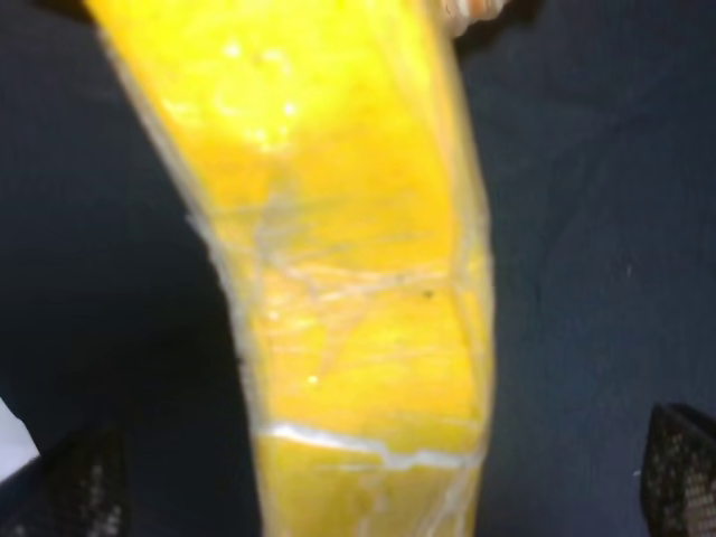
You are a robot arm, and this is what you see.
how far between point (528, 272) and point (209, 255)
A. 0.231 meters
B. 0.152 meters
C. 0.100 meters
B
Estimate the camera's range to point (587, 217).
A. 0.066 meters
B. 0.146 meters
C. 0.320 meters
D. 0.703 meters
C
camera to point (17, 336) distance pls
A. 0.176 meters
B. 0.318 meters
B
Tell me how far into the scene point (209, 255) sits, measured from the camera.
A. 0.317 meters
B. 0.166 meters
A
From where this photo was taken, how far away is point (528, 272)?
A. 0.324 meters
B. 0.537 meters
A
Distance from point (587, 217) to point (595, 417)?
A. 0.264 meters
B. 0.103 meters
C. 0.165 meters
B
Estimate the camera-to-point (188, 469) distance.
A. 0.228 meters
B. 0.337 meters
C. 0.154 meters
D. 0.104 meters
B
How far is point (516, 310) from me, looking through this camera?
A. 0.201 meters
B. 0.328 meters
B
